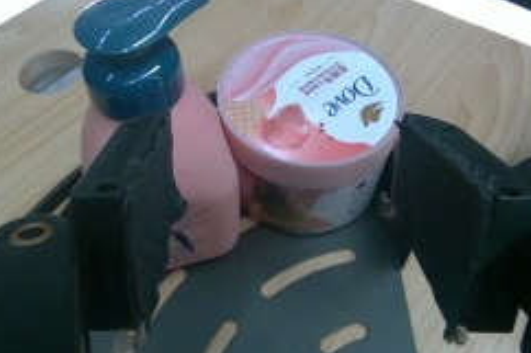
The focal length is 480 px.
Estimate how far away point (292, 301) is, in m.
0.250
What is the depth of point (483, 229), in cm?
7.4
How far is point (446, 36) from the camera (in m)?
0.383
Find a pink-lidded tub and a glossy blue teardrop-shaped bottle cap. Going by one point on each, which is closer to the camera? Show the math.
Pink-lidded tub: at (310, 95), depth ~ 24.7 cm
Glossy blue teardrop-shaped bottle cap: at (132, 71), depth ~ 17.4 cm
Comparison: 17.4 < 24.7
Closer to the camera: glossy blue teardrop-shaped bottle cap
